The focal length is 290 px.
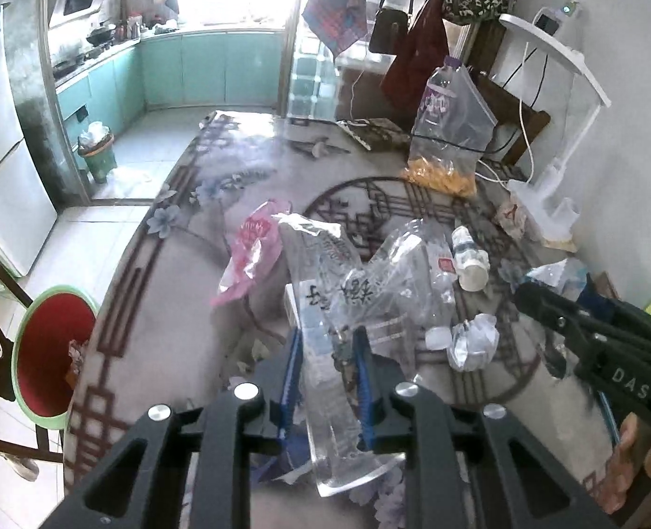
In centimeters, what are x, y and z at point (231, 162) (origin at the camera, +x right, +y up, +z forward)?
(-17.1, 18.6, 48.5)

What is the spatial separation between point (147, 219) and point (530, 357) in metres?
0.602

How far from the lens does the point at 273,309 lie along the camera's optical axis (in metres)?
0.325

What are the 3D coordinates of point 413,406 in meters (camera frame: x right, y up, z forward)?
(0.024, -0.039, 0.069)

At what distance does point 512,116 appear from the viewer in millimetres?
685

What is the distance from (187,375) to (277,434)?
0.243 meters

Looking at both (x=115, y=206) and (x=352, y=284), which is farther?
(x=115, y=206)

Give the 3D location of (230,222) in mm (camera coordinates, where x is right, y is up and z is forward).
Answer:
(-136, 59, 396)

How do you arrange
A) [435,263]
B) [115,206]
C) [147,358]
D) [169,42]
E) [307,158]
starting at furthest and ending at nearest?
[169,42]
[115,206]
[307,158]
[435,263]
[147,358]

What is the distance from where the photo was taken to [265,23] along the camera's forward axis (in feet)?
5.870

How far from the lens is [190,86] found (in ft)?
6.694

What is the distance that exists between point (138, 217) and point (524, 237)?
5.440ft

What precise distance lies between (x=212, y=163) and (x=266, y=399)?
1.624 ft

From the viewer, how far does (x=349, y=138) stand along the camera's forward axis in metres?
0.602

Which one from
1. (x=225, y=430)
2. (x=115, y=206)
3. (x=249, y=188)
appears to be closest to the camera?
(x=225, y=430)

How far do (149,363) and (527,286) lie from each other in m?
0.338

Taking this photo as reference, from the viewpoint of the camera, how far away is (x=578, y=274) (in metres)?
0.123

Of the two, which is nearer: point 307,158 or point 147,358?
point 147,358

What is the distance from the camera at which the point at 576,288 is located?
12.6cm

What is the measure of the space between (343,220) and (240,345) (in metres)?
0.239

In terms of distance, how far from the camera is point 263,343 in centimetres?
29.8

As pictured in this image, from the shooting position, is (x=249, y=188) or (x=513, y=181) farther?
(x=513, y=181)

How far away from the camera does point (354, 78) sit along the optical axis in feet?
3.139
